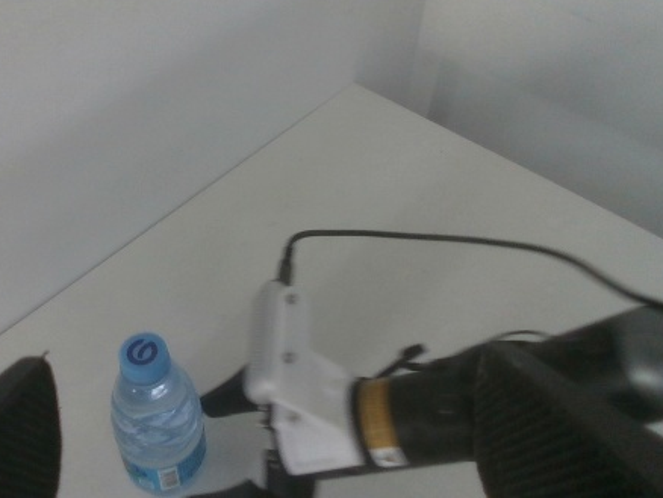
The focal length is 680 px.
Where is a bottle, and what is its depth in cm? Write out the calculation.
Location: (158, 415)
Opposite edges: (112, 421), (199, 406)
Size in pixels = √((199 - 112)² + (421 - 406)²) = 88 px
Actual size ≈ 5.9 cm
Depth = focal length × actual size / size in pixels = 680 × 5.9 / 88 = 45.6 cm
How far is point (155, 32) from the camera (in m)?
0.591
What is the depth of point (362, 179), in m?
0.776
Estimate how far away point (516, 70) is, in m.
0.885
